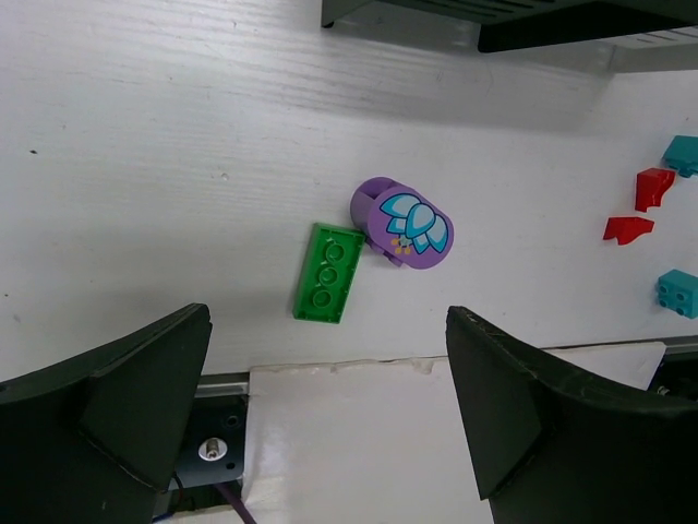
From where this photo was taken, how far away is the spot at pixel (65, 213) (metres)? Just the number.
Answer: 0.227
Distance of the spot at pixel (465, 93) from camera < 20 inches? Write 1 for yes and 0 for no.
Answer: 1
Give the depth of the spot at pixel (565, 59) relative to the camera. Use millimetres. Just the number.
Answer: 283
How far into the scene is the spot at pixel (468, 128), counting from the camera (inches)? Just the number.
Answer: 11.0
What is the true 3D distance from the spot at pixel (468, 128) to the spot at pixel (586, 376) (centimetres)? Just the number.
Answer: 22.8
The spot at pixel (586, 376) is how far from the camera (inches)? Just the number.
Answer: 3.4
